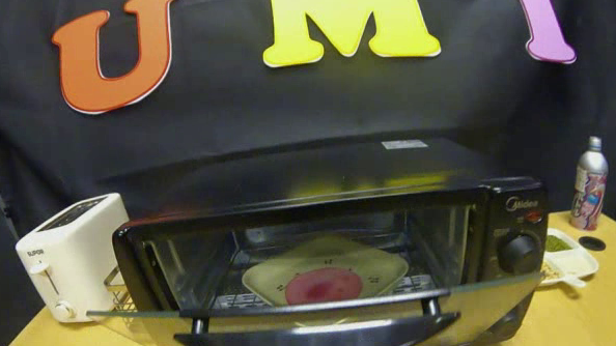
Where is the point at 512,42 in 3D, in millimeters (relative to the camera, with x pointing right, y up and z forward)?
(406, 335, 545)

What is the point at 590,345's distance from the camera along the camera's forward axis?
19.5 centimetres

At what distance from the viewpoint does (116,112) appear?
577 mm

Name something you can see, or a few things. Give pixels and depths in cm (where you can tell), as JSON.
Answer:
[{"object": "electric oven", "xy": [335, 265]}, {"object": "white toaster", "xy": [74, 255], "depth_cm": 34.3}]

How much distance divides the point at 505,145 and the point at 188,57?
0.644 m

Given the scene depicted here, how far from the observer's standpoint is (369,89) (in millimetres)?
586

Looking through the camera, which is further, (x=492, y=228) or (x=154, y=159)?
(x=154, y=159)

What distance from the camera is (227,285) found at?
33.3 cm

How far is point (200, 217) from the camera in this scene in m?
0.209

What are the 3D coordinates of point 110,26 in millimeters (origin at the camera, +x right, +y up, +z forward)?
(-411, 384, 551)

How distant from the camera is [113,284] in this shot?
33.3 cm

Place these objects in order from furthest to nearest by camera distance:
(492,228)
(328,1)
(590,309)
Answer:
(328,1)
(590,309)
(492,228)

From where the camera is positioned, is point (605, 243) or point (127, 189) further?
point (127, 189)

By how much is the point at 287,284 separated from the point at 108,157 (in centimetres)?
51.0

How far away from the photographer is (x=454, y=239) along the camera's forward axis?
0.794 ft

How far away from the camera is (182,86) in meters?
0.580

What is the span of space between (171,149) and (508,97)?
0.667m

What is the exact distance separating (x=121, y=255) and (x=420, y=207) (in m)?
0.216
